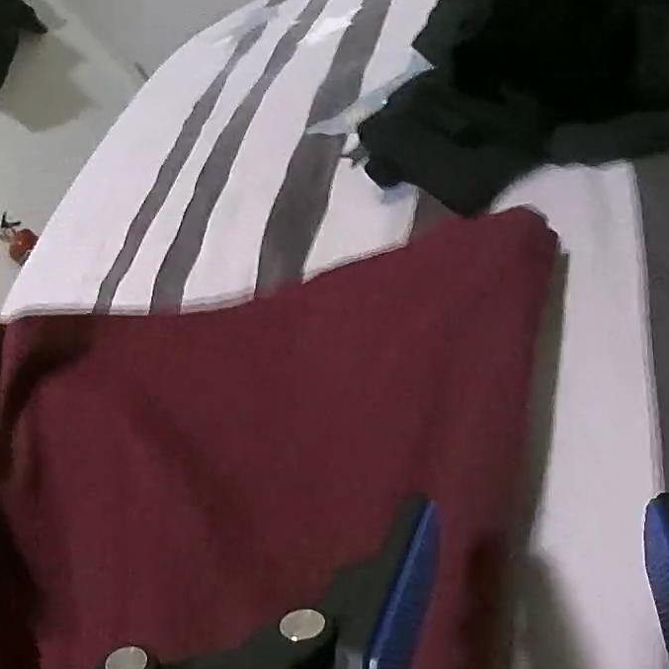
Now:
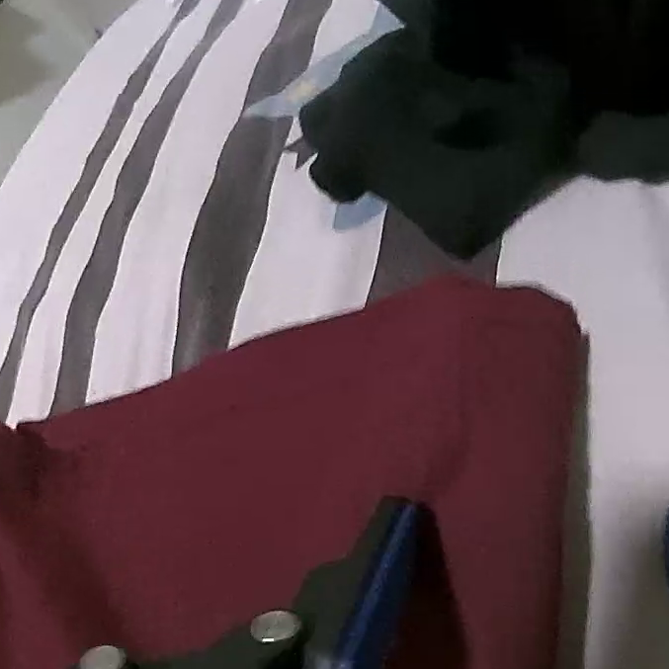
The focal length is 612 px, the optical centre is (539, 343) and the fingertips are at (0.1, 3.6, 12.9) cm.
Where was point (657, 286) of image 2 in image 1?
[593, 236]
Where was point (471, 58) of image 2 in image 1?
[477, 89]
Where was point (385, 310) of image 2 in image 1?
[425, 242]
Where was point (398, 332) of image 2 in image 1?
[433, 259]
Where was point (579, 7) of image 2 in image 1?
[545, 53]
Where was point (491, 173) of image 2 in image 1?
[488, 163]
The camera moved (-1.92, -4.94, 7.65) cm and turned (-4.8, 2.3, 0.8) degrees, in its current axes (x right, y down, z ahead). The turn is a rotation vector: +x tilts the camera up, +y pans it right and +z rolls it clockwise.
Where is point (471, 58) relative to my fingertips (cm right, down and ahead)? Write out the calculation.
In image 1: (477, 89)
Lens distortion: too large to triangulate
Estimated depth ≈ 16.2 cm
Right of the camera ≈ -1.9 cm
Down from the camera ≈ -8.2 cm
Offset = (right, down, depth) − fingertips = (-1.9, -8.2, 16.2) − (0.1, 3.6, 12.9) = (-2.0, -11.8, 3.3) cm
Between the fingers? no
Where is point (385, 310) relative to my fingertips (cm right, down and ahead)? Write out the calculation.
In image 1: (425, 242)
Lens distortion: small
With the camera's turn undone = (425, 242) rotated by (4.8, -2.3, -0.8) degrees = (395, 189)
Parallax in y = 189 − 310 = -121 px
Pixels from centre = 189 − 343 = -154 px
Depth = (focal length × move down − pixels from centre × move ahead) ÷ parallax = (612 × (-4.94) − (-154) × 7.65) ÷ (-121) = (-3023.28 − (-1178.1)) ÷ (-121) = -1845.18 ÷ (-121) = 15.2 cm
Right of the camera = (x − centre x) × depth ÷ focal length = (385 − 539) × 15.2 ÷ 612 = -3.8 cm
Down from the camera = (y − centre y) × depth ÷ focal length = (310 − 343) × 15.2 ÷ 612 = -0.8 cm
Offset = (right, down, depth) − fingertips = (-3.8, -0.8, 15.2) − (0.1, 3.6, 12.9) = (-3.9, -4.4, 2.3) cm
Between the fingers? no
